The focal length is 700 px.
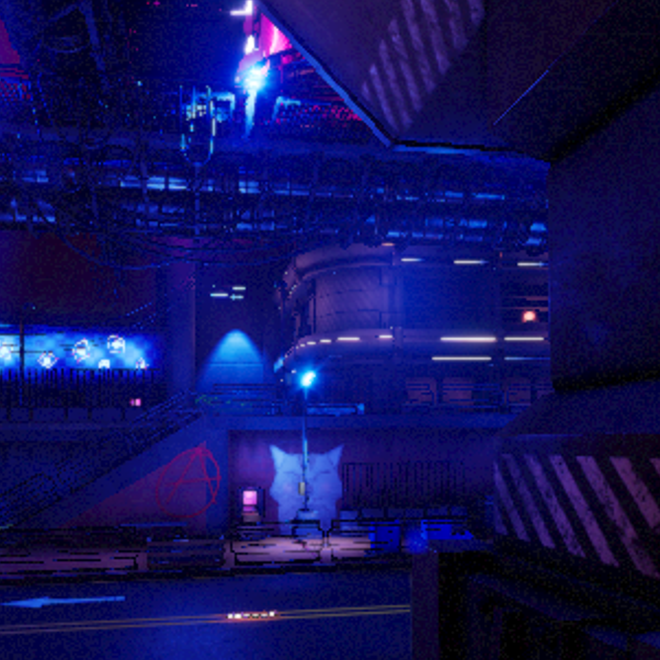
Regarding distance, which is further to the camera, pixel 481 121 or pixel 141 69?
pixel 141 69

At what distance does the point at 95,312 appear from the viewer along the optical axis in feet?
128

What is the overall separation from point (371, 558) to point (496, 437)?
1603 centimetres

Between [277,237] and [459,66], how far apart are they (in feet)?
53.7

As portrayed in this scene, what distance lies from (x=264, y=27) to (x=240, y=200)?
2279 cm

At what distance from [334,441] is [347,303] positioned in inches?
379

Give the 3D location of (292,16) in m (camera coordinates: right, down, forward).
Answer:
(-0.47, -3.66, 9.05)

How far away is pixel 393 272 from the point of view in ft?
114

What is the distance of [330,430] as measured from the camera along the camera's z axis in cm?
2719

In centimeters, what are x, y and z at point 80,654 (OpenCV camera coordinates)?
(-456, 592, 1190)

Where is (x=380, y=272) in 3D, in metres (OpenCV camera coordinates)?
(2.38, -2.50, 34.72)

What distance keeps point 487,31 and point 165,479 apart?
2186 centimetres

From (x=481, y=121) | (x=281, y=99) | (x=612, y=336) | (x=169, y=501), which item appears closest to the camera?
(x=612, y=336)

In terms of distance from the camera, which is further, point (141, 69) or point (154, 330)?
point (154, 330)

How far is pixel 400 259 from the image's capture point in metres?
34.2

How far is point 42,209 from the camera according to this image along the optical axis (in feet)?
71.3

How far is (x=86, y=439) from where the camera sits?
1222 inches

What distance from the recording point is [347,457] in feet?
89.1

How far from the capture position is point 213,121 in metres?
18.5

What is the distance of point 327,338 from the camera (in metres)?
34.2

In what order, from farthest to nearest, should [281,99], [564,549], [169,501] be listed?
[169,501]
[281,99]
[564,549]

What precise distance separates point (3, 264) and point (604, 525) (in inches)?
1559

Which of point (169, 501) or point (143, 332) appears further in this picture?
point (143, 332)
